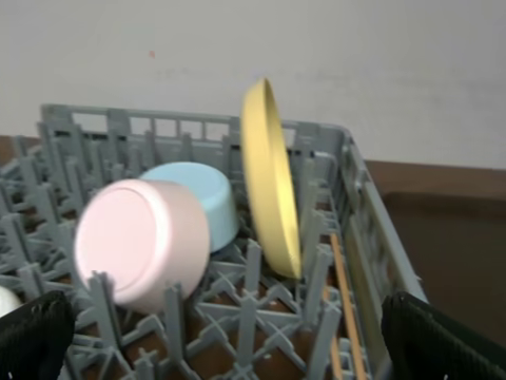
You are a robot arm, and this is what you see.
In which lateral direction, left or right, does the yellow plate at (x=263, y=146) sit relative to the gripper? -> Right, as far as I can tell.
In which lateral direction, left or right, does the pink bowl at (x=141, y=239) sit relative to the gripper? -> Left, as far as I can tell.
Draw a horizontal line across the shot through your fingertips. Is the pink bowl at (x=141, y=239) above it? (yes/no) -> Yes.
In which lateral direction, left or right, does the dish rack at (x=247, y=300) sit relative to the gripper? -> Right, as far as I can tell.
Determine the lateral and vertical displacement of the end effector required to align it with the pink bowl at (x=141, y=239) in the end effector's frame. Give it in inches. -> Aligning the claw with the pink bowl at (x=141, y=239) in the end effector's frame takes 2.5 in to the left and 3.0 in down.
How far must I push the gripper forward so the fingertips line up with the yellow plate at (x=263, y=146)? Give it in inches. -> Something like 6.3 in.
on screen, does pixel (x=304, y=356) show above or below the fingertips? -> In the picture, pixel (x=304, y=356) is below the fingertips.
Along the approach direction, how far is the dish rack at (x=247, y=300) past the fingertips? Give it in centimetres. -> Something like 10.5 cm.
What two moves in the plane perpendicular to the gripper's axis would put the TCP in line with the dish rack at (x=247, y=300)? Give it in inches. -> The gripper should go 0.6 in to the right and 3.8 in down.
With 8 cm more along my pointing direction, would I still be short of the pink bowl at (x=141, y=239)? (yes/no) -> yes
